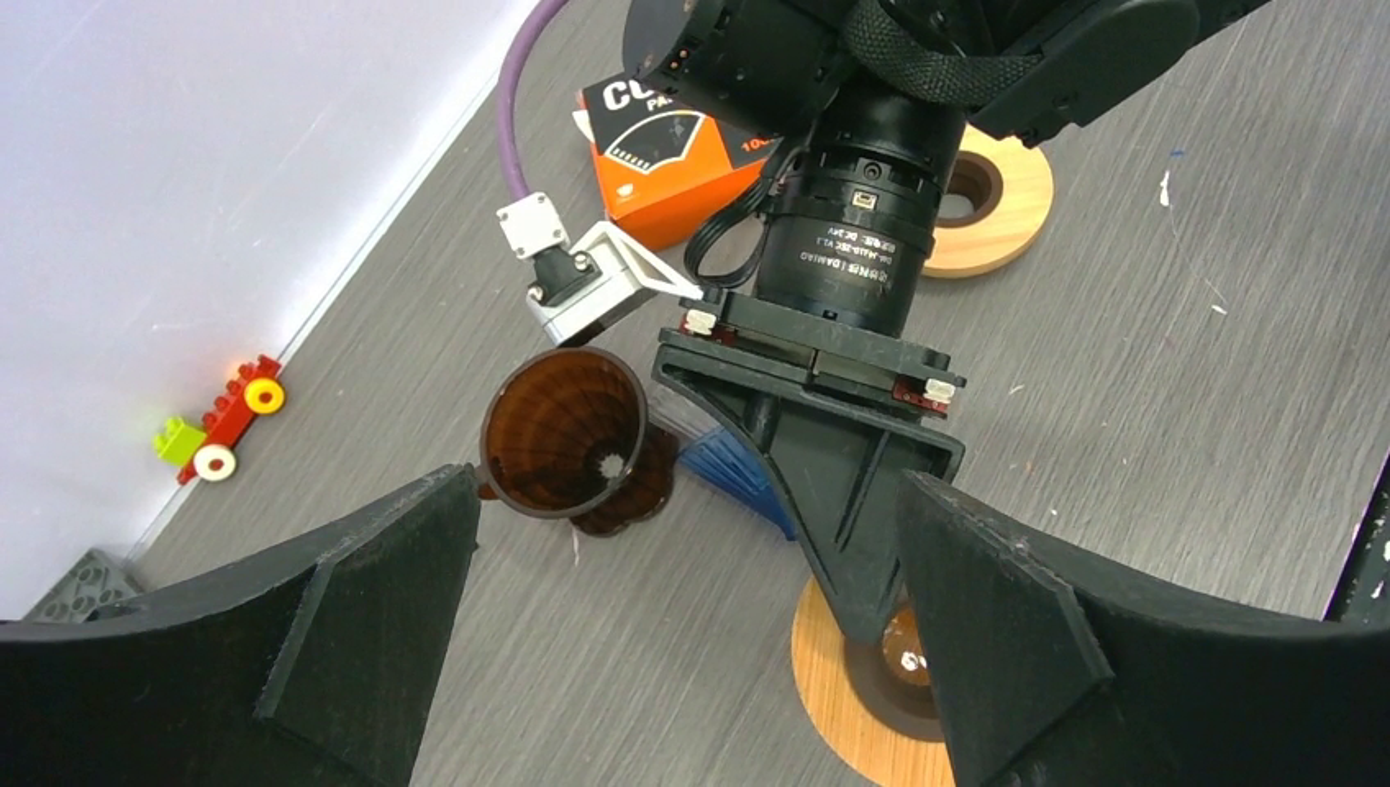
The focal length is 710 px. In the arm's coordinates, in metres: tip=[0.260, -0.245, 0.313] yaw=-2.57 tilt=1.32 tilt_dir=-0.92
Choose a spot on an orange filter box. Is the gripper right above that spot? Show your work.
Orange filter box: at (677, 163)
Going straight down, the gripper lands at: (834, 637)
Gap right in the picture ~ -0.076 m
Gap up in the picture ~ 0.311 m
Picture right, in the arm's axes = (cos(yaw), sin(yaw)) = (cos(-2.57), sin(-2.57)) = (-0.841, -0.541)
Picture up, in the arm's axes = (-sin(yaw), cos(yaw)) = (0.541, -0.841)
Move = gap right * picture right + gap up * picture up = -0.076 * (-0.841, -0.541) + 0.311 * (0.541, -0.841) = (0.232, -0.220) m
Target = tip + move = (0.260, -0.245) + (0.232, -0.220) = (0.492, -0.465) m
Distance to move = sqrt(0.232**2 + (-0.220)**2) = 0.320 m
Lined up (within 0.02 m)? 0.320 >= 0.02, so no
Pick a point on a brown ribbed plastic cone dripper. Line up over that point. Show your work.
Brown ribbed plastic cone dripper: at (576, 454)
Going straight down, the gripper lands at: (834, 637)
Gap right in the picture ~ -0.157 m
Gap up in the picture ~ 0.118 m
Picture right, in the arm's axes = (cos(yaw), sin(yaw)) = (cos(-2.57), sin(-2.57)) = (-0.841, -0.541)
Picture up, in the arm's axes = (-sin(yaw), cos(yaw)) = (0.541, -0.841)
Move = gap right * picture right + gap up * picture up = -0.157 * (-0.841, -0.541) + 0.118 * (0.541, -0.841) = (0.196, -0.014) m
Target = tip + move = (0.260, -0.245) + (0.196, -0.014) = (0.456, -0.259) m
Distance to move = sqrt(0.196**2 + (-0.014)**2) = 0.196 m
Already lined up (within 0.02 m)? 0.196 >= 0.02, so no
